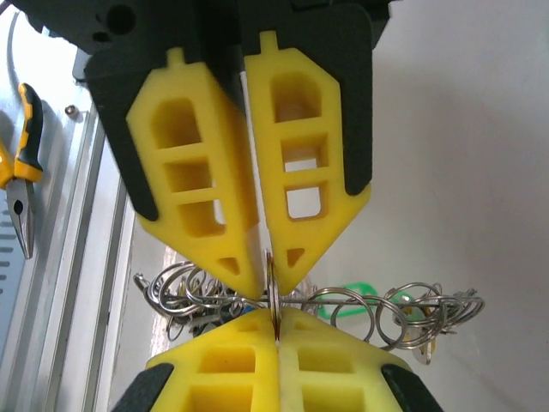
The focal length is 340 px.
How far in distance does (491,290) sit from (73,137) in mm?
374

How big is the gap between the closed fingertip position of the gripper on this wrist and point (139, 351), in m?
0.21

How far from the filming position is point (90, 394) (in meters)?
0.25

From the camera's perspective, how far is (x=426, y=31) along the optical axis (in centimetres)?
32.0

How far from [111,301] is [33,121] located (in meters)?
0.17

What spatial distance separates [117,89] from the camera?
2.80 inches

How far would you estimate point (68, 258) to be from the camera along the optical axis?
0.28 m

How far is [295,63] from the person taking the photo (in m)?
0.07

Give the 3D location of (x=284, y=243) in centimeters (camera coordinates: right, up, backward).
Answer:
(0.3, -0.9, -8.3)

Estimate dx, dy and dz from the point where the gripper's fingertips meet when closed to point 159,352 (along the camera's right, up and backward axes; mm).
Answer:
(-88, -78, -161)

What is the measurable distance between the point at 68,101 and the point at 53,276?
162 millimetres

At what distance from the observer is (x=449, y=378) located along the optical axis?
0.792 ft

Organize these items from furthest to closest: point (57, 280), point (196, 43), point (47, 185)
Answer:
point (47, 185), point (57, 280), point (196, 43)

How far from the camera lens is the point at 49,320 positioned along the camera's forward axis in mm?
264

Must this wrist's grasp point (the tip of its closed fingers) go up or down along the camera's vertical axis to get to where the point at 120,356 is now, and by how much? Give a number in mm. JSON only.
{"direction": "down", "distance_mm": 81}

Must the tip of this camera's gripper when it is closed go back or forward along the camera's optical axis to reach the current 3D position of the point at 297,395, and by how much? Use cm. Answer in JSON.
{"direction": "back", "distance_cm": 3.9}

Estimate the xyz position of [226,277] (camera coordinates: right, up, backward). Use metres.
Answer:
(-0.012, -0.019, -0.087)

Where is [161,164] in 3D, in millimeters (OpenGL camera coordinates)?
(-25, 9, -77)

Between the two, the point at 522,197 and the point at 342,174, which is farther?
the point at 522,197

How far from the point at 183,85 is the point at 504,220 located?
0.29 meters

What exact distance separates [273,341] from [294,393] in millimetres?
18

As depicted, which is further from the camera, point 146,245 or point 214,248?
point 146,245

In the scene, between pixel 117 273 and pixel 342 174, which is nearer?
pixel 342 174

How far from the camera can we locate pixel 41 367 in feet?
0.84

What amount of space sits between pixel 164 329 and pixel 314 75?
0.798ft

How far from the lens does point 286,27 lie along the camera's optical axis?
6.6 cm

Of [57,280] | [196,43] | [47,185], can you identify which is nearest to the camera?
[196,43]
